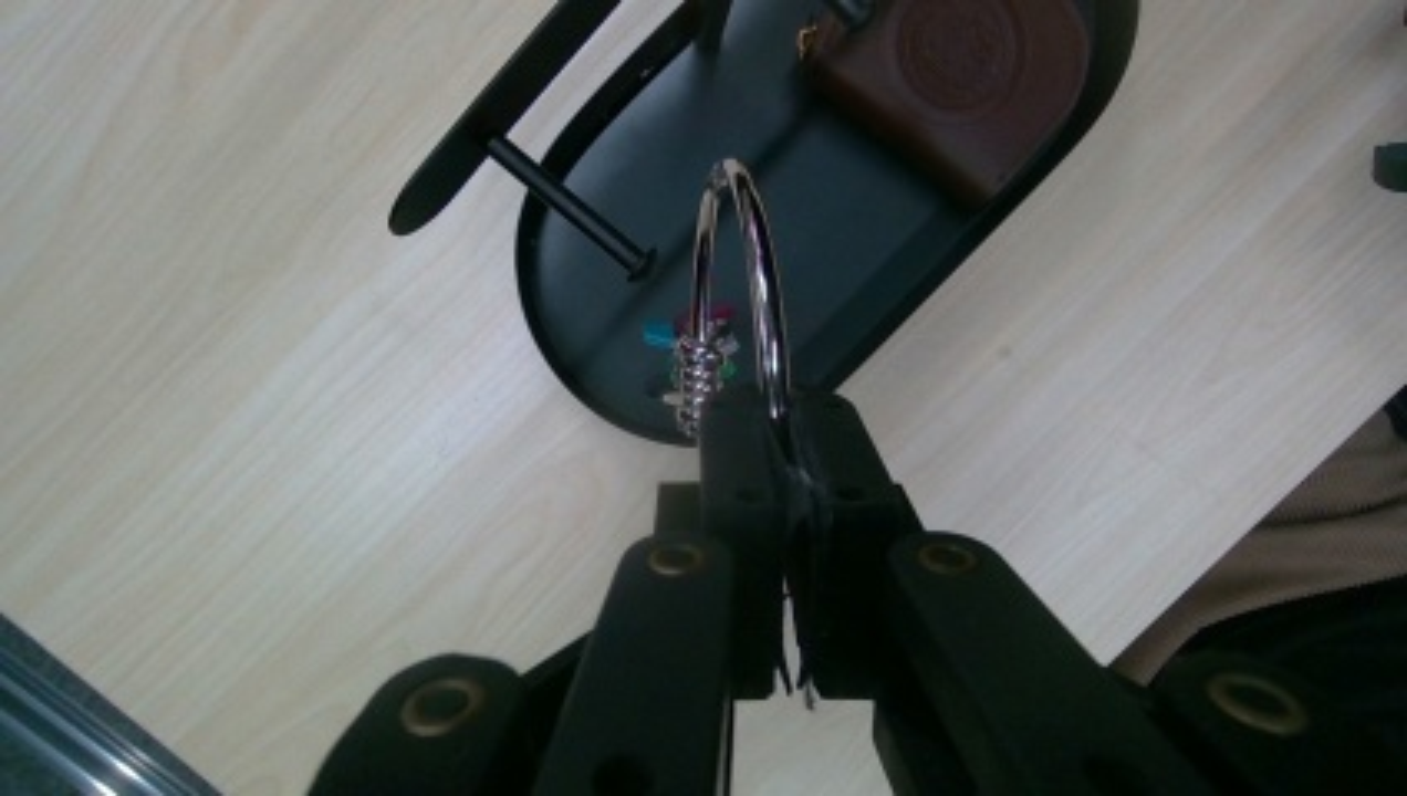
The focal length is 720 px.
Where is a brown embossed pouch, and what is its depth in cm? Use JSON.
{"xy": [954, 74], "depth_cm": 28.5}
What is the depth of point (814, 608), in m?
0.084
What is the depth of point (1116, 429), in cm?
33.9
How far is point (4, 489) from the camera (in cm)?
31.6
